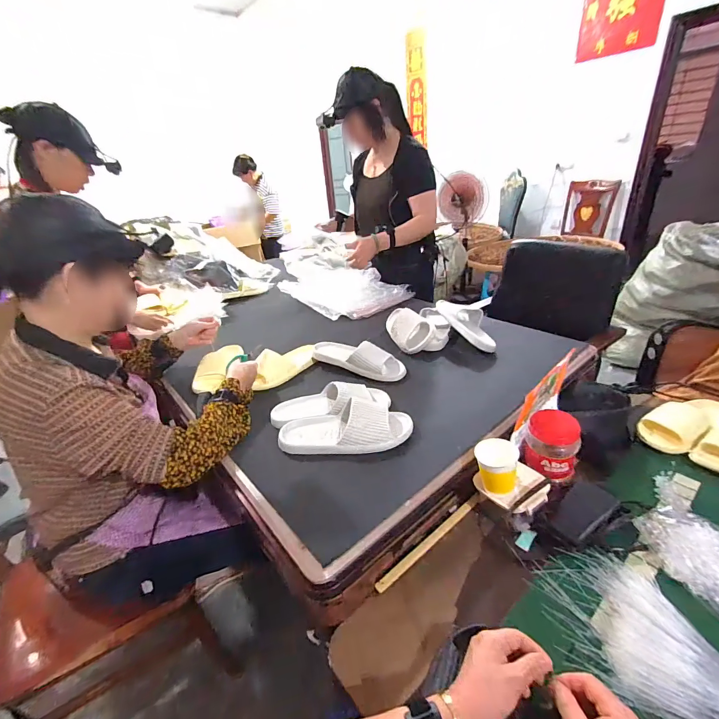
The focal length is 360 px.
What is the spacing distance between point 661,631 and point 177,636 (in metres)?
1.191

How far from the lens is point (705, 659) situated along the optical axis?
454mm

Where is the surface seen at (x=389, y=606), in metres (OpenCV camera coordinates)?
(0.043, 0.359, 0.529)

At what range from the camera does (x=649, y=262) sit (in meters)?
2.074

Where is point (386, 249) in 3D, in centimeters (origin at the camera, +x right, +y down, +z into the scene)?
(10.2, -41.9, 139.5)

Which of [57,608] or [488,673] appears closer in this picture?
[488,673]

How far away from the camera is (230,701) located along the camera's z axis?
1035 millimetres

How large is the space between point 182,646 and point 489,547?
3.250 feet

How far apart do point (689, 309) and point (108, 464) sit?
2.657 m

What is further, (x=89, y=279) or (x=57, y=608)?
(x=57, y=608)

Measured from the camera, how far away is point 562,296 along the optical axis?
1.481m

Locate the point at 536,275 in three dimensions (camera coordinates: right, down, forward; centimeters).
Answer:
(74.3, -35.4, 152.9)

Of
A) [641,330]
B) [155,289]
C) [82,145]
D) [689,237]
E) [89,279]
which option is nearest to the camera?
[89,279]

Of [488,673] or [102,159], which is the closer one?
[488,673]

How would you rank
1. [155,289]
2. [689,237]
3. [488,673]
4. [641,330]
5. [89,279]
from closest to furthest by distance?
[488,673] → [89,279] → [155,289] → [689,237] → [641,330]

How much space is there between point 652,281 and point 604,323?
1030 mm

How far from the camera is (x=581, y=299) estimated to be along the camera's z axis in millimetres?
1450

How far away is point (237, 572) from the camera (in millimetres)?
1233

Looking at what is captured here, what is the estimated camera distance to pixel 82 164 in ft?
3.763

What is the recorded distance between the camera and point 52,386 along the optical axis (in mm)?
596

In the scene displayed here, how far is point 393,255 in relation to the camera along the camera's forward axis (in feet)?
4.775

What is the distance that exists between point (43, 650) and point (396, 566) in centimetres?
106.0

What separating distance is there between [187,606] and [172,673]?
0.518 ft
